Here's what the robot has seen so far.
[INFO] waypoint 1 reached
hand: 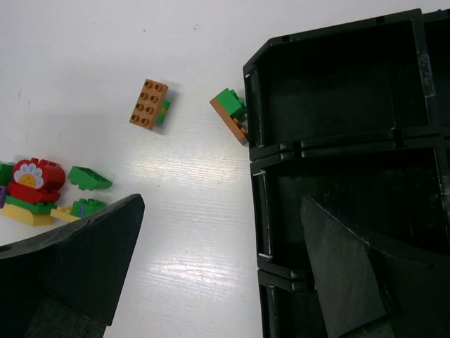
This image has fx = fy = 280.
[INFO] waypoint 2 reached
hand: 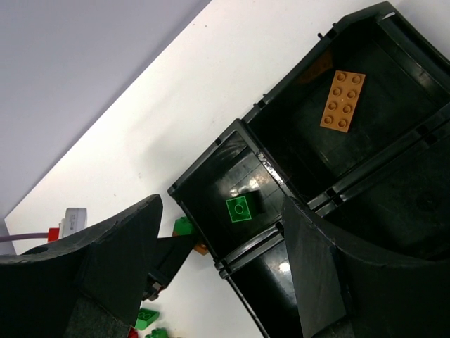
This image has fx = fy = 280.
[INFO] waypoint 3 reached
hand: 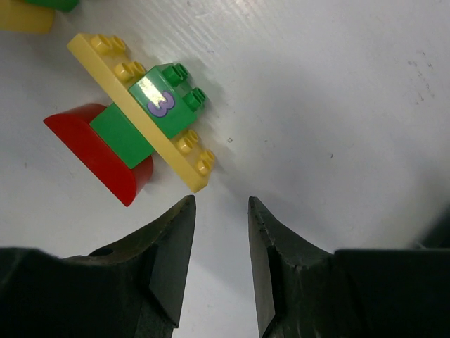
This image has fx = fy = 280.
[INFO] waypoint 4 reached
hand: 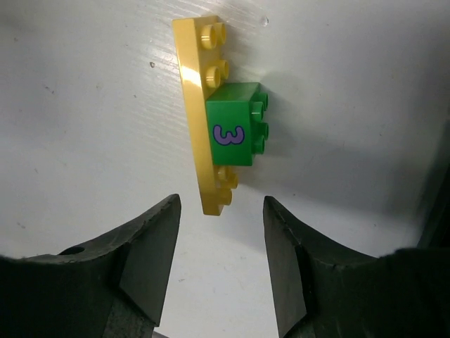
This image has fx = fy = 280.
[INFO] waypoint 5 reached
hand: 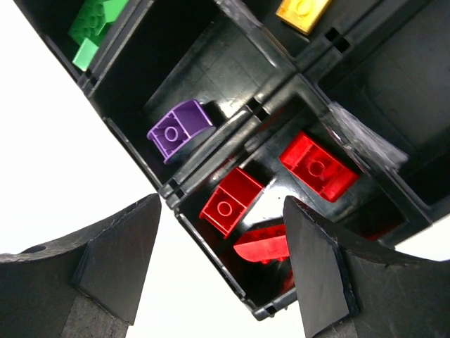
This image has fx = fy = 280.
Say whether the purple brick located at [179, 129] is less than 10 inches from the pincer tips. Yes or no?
yes
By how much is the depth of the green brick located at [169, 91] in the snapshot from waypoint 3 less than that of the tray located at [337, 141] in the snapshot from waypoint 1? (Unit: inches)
4.8 inches
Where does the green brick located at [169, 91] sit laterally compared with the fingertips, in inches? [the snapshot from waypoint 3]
left 1.0 inches
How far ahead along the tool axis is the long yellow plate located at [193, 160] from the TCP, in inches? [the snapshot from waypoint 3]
approximately 0.7 inches
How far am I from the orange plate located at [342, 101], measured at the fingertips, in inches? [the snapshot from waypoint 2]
approximately 8.8 inches
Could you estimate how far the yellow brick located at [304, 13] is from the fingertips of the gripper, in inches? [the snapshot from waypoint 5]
approximately 7.2 inches
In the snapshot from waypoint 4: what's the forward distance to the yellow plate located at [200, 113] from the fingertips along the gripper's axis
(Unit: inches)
approximately 0.5 inches
